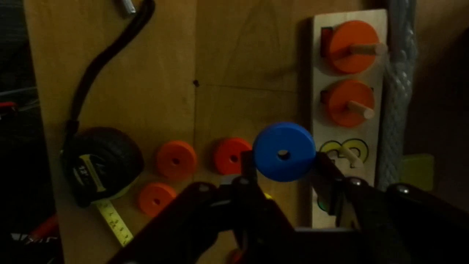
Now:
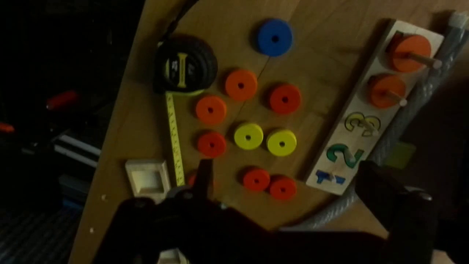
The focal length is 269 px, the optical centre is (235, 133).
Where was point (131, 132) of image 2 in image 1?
[89, 253]
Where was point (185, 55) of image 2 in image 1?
[87, 155]
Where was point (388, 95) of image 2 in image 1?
[351, 108]
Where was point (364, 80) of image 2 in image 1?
[314, 100]
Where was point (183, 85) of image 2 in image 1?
[102, 189]
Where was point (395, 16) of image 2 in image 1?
[313, 11]
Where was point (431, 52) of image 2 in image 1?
[378, 35]
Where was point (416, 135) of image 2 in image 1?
[426, 138]
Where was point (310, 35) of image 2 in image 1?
[227, 75]
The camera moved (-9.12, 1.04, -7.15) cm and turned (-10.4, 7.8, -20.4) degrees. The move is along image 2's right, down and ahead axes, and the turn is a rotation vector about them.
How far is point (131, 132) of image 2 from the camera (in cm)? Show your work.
Same point in image 1: (89, 253)
Lens distortion: small
Without the rotation = (89, 253) rotated by (10.4, -7.8, 20.4) degrees = (20, 141)
Disparity in x = 20 - 131 = -111 px
Pixels from centre = 20 - 235 = -215 px
Depth = (focal length · move right - pixels from centre · move ahead) / disparity = (269 · (-9.12) - (-215) · (-7.15)) / (-111) = (-2453.28 - 1537.25) / (-111) = -3990.53 / (-111) = 36.0 cm
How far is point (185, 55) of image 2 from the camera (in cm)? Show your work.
Same point in image 1: (87, 155)
Lens distortion: small
Without the rotation = (87, 155) rotated by (10.4, -7.8, 20.4) degrees = (43, 41)
Disparity in x = 43 - 185 = -142 px
Pixels from centre = 43 - 235 = -192 px
Depth = (focal length · move right - pixels from centre · move ahead) / disparity = (269 · (-9.12) - (-192) · (-7.15)) / (-142) = (-2453.28 - 1372.8) / (-142) = -3826.08 / (-142) = 26.9 cm
